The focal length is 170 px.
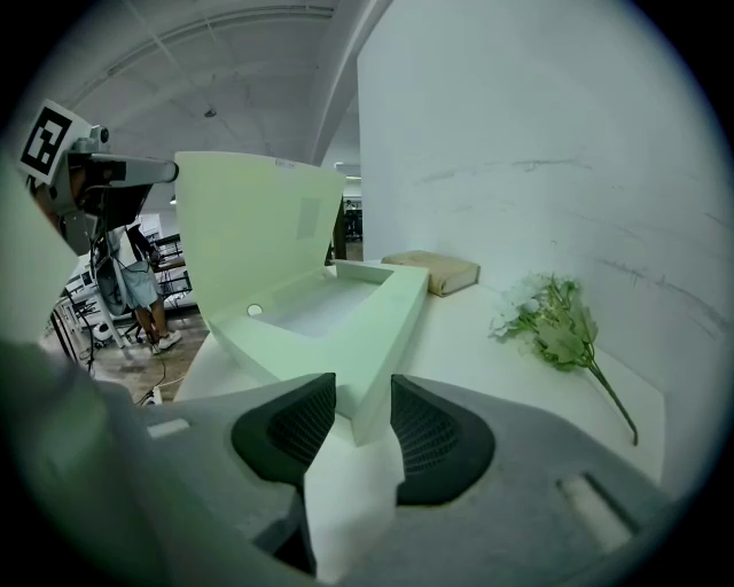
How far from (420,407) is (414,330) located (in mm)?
185

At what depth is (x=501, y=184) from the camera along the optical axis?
0.295m

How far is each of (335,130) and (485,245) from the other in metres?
3.367

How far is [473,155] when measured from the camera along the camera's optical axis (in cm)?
33.8

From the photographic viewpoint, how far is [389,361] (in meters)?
0.140

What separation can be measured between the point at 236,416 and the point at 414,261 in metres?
0.449

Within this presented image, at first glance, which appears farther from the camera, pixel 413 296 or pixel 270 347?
pixel 413 296

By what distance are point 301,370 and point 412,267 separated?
11.77 inches

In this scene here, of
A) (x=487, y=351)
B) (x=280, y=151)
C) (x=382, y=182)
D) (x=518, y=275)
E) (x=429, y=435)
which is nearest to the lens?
(x=429, y=435)

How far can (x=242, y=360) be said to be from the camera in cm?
14.6

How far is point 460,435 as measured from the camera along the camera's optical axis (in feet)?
0.151

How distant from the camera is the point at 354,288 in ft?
1.223

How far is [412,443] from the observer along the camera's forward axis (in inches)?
2.97

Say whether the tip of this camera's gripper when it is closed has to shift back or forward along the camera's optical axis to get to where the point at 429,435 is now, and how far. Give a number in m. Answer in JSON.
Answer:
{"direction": "back", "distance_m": 0.043}

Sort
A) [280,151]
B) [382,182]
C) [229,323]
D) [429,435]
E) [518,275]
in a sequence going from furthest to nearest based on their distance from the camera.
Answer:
[280,151] → [382,182] → [518,275] → [229,323] → [429,435]

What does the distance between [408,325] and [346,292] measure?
0.588ft

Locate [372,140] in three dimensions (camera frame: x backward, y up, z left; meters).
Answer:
(-0.822, 0.863, -0.031)

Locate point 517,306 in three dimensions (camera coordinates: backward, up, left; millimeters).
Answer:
(-190, -26, -206)

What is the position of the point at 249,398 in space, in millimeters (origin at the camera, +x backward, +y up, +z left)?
(-63, -51, 55)

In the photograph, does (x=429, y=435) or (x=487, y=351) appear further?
(x=487, y=351)

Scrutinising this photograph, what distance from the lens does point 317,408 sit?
0.270 feet

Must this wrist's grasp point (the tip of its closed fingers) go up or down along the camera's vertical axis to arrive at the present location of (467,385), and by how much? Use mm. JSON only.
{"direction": "down", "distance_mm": 52}

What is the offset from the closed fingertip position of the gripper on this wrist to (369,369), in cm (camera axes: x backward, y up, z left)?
(-1.6, -0.9, -0.9)

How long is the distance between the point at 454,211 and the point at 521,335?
1.256ft

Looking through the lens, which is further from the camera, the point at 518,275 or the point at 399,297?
the point at 518,275

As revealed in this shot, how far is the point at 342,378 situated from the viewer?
117mm

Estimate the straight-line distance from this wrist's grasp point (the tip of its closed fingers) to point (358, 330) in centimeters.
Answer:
5.0
